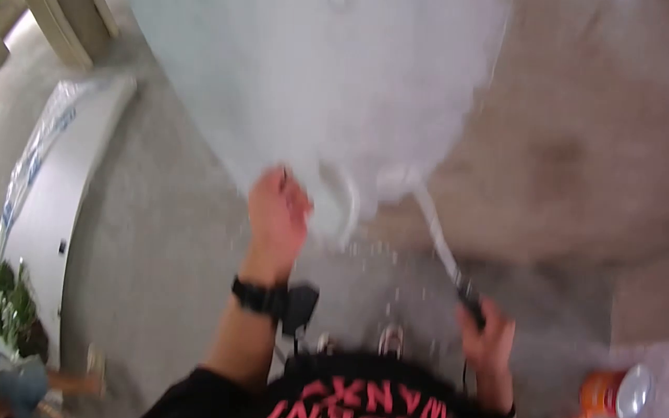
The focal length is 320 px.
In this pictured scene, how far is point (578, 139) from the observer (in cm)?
53.7

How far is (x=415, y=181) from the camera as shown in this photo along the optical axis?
362 millimetres

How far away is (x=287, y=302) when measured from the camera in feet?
1.215

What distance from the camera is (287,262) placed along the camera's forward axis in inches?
14.91

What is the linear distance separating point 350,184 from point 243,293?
0.249 m

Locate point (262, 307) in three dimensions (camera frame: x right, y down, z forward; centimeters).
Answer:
(-8.7, 11.5, 35.9)

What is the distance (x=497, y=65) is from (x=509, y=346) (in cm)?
43.1

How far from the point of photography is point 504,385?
0.351m

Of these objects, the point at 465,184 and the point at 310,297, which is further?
the point at 465,184

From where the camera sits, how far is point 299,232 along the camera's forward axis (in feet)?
1.306

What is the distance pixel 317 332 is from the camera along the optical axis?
1.411 metres

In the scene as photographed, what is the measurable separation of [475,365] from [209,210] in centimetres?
147.3

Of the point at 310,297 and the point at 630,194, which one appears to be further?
the point at 630,194

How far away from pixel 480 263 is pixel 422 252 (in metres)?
0.285

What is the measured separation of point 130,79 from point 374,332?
2.468m

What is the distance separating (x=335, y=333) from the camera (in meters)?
1.398

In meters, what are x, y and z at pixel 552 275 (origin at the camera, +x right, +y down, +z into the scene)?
(1.086, 0.374, 1.335)

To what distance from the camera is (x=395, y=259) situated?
1.504m

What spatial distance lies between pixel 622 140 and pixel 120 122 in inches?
112.69

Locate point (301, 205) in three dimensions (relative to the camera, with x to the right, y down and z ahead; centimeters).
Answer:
(-4.1, -0.4, 40.7)
